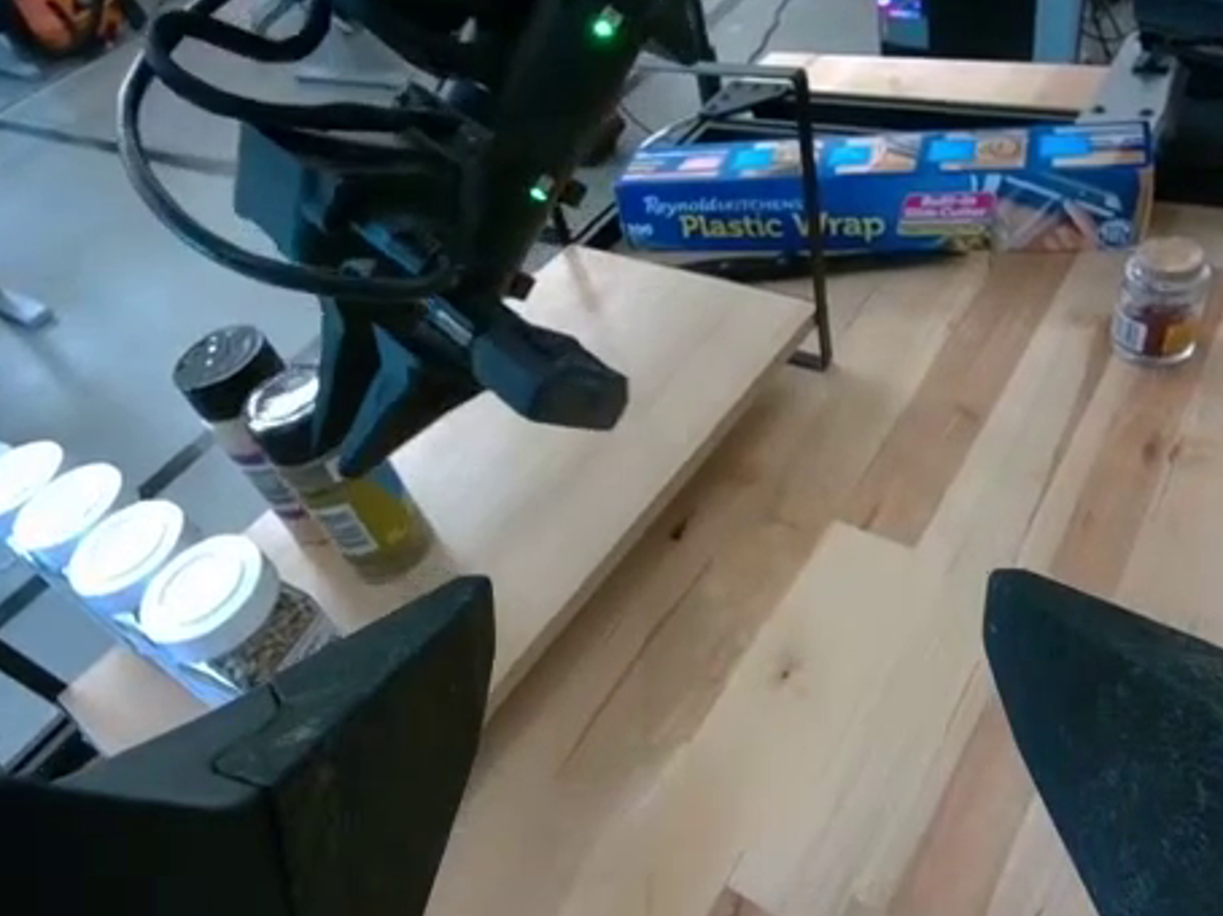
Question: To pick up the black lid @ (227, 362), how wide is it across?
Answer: 1.7in

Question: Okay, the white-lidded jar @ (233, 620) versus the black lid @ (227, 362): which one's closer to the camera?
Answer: the white-lidded jar

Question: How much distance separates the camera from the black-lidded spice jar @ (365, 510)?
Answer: 15.5in

